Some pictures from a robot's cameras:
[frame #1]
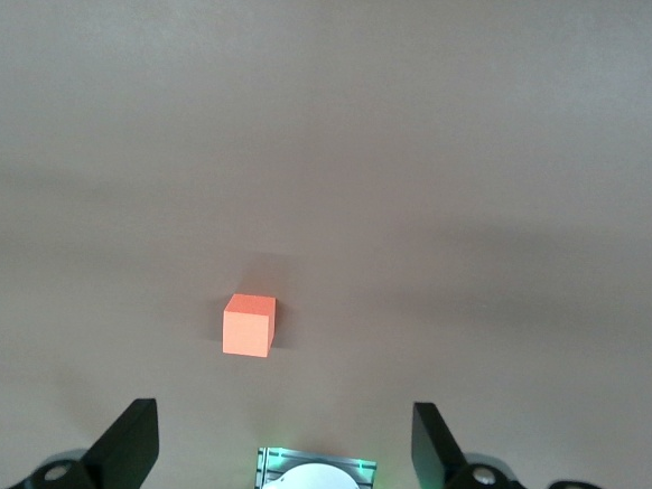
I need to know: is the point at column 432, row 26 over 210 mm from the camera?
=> Yep.
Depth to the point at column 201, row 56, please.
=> Its depth is about 522 mm.
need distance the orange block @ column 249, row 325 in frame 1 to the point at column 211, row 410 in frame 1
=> approx 210 mm
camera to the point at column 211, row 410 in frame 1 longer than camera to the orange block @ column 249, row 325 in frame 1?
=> Yep.
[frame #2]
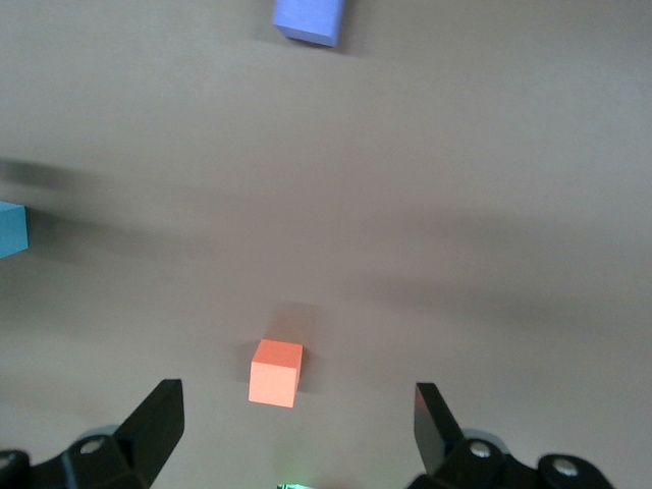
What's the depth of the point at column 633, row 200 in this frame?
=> 472 mm from the camera.
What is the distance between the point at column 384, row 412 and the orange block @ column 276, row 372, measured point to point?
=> Somewhere around 189 mm.
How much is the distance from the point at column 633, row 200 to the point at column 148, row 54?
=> About 606 mm, straight-line.
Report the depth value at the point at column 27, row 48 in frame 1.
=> 525 mm, roughly.
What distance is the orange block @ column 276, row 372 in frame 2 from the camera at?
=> It's about 514 mm away.
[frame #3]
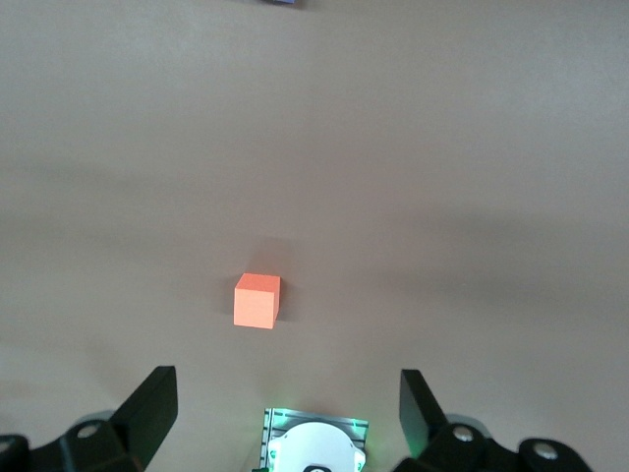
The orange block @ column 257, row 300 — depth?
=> The orange block @ column 257, row 300 sits about 567 mm away.
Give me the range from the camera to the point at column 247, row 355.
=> Depth: 668 mm.
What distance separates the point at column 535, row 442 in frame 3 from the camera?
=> It's about 100 mm away.
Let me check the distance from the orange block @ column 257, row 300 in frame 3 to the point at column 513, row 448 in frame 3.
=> I'd say 514 mm.
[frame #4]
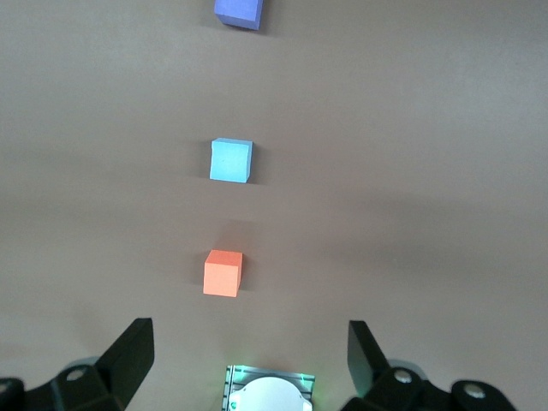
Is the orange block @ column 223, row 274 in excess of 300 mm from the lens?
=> Yep.
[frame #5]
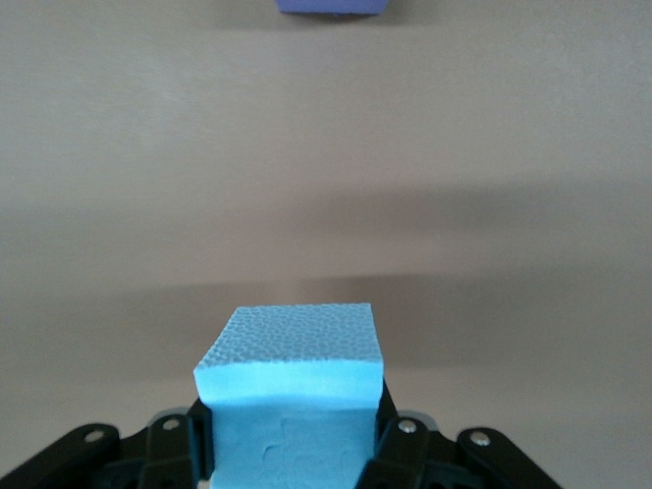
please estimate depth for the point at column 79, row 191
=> Close to 251 mm.
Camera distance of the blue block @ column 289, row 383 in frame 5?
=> The depth is 117 mm.
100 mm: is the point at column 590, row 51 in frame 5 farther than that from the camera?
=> Yep.
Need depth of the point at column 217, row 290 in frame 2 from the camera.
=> About 547 mm from the camera.
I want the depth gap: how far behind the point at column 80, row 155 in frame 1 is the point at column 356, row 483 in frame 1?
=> Estimated 148 mm.
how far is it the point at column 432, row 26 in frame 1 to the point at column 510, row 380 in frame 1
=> 497 mm or so.
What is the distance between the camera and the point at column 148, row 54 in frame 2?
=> Its depth is about 460 mm.
